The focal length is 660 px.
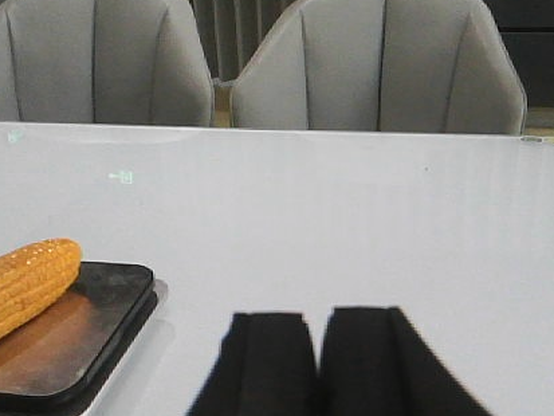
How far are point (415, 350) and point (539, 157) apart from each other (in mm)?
729

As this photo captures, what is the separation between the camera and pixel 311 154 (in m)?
0.801

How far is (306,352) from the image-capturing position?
0.104 m

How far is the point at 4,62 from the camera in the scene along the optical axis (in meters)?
1.187

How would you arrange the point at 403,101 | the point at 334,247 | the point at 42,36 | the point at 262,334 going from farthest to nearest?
the point at 42,36 > the point at 403,101 > the point at 334,247 > the point at 262,334

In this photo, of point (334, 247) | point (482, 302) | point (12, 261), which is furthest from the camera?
point (334, 247)

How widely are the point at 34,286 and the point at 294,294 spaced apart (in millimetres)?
191

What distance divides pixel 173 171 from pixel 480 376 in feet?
1.488

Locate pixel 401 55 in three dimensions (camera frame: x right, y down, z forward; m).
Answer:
(0.214, -0.262, 1.119)

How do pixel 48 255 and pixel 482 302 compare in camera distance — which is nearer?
pixel 48 255

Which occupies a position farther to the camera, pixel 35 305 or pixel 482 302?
pixel 482 302

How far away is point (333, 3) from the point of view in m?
1.139

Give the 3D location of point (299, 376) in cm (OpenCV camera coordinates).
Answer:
(0.3, 2.4, 9.7)

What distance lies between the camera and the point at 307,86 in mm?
1144

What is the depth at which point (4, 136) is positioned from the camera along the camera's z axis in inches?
35.65

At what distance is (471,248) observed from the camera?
57.3cm

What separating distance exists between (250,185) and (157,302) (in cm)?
27.0

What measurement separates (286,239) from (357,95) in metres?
0.608

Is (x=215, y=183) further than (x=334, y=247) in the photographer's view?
Yes

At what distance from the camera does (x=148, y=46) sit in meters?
1.170

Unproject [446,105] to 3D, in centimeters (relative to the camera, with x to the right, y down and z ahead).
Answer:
(28.2, -17.1, 108.6)

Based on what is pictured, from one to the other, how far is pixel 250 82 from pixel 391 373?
1.028 meters

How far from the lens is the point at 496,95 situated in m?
0.991
